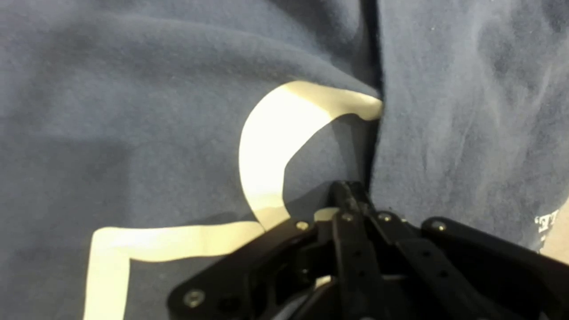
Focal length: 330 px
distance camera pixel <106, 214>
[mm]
136
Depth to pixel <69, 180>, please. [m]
0.13
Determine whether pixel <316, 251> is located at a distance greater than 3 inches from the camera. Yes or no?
Yes.
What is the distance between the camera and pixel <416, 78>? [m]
0.16
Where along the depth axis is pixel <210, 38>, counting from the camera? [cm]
13
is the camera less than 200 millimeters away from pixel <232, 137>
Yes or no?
Yes.
